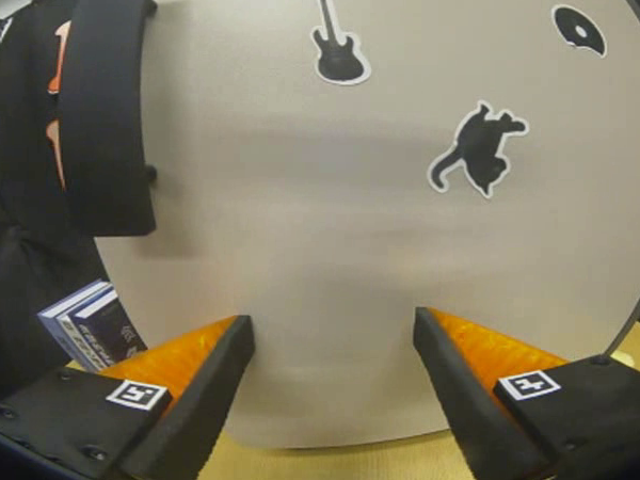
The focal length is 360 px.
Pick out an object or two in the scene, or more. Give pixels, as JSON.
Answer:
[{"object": "cat sticker", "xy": [479, 147]}, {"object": "small round disc-like sticker", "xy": [579, 30]}, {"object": "small dark blue box", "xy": [90, 324]}, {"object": "pale grey cabinet door", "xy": [383, 230]}, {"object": "light wooden counter", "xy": [340, 476]}, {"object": "guitar sticker", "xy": [333, 47]}]

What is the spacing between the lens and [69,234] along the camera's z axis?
2.762 feet

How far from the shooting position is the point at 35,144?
2.528 feet

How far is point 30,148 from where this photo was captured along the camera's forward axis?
768mm

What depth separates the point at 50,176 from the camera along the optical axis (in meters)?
0.80
